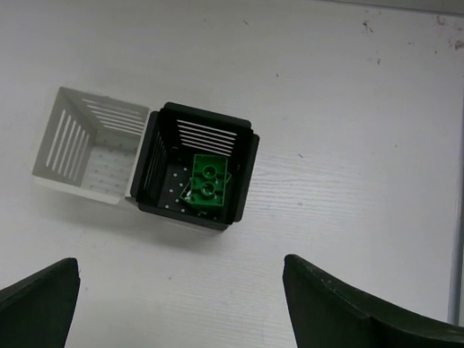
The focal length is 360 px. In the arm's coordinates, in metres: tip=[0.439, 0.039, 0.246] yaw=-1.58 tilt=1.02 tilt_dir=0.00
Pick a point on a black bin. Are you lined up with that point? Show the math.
Black bin: pixel (182, 132)
Going straight down, the gripper lands at: (193, 267)
Offset right in the image ~ -0.007 m
Offset up in the image ~ 0.118 m
Image right, in the arm's axes = (cos(yaw), sin(yaw)) = (cos(-1.58), sin(-1.58)) = (-0.009, -1.000)
Image up, in the arm's axes = (-sin(yaw), cos(yaw)) = (1.000, -0.009)
Move = offset right * image right + offset up * image up = -0.007 * (-0.009, -1.000) + 0.118 * (1.000, -0.009) = (0.118, 0.006) m
Goal = tip + move = (0.439, 0.039) + (0.118, 0.006) = (0.557, 0.045) m
Distance to move = sqrt(0.118**2 + 0.006**2) = 0.118 m
Lined up (within 0.02 m)? 0.118 >= 0.02, so no
